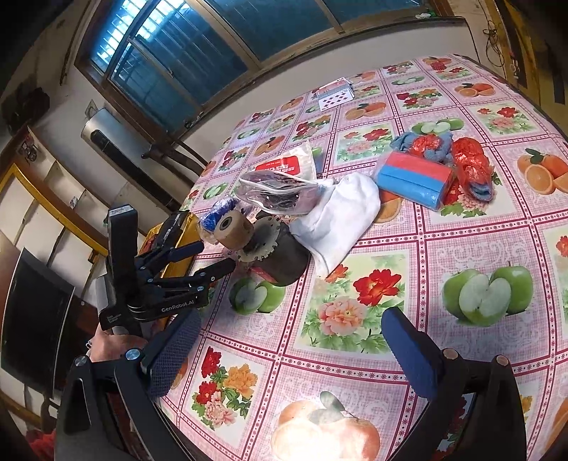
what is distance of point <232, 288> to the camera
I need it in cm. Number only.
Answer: 28.3
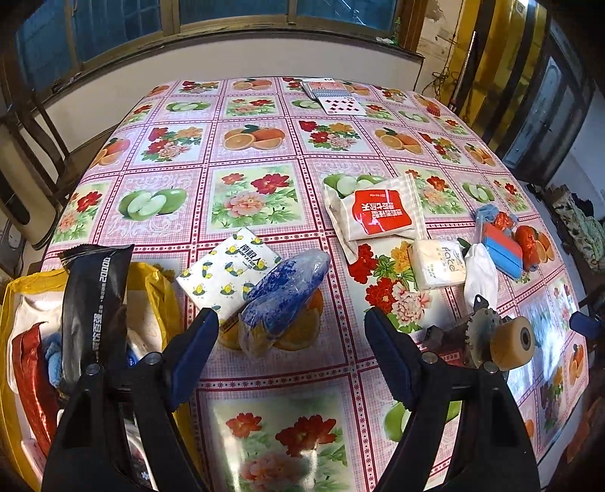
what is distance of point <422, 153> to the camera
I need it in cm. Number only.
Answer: 33.2
